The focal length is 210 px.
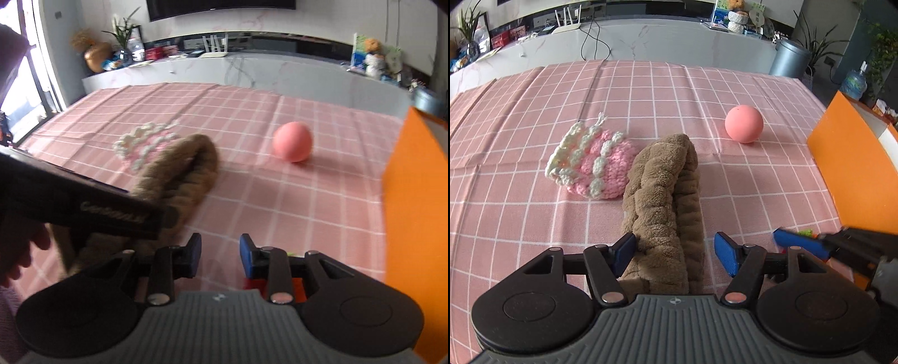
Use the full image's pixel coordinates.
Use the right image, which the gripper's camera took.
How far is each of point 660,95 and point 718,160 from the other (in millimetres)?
158

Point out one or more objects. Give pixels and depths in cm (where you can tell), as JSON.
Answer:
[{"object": "brown plush band", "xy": [665, 201]}, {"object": "worktop", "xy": [758, 182], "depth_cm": 24.3}, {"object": "marble counter", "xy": [645, 41], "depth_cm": 109.3}, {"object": "pink-and-cream crochet pouch", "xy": [591, 165], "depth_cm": 19.4}, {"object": "pink ball", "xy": [744, 123], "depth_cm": 24.7}, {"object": "orange box", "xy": [856, 179]}]

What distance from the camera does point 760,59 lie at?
4.013 feet

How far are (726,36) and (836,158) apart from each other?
4.188ft

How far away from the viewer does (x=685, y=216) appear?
0.163m

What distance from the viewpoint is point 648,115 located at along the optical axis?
29.1 centimetres

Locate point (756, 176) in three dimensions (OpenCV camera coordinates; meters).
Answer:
(0.102, -0.012, 0.247)

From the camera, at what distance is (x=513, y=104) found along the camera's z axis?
0.970 ft

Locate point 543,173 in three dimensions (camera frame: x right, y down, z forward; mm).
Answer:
(-160, -16, 218)

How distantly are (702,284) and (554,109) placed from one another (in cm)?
33.1

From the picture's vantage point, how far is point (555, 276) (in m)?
0.063

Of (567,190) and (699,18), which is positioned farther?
(699,18)

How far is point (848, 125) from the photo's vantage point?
7.99 inches

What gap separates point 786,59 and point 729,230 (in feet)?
4.578

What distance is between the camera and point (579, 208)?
0.199 meters

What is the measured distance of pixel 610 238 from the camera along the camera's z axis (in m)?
0.186

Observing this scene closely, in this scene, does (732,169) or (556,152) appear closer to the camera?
(556,152)

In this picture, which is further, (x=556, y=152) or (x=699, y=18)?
(x=699, y=18)
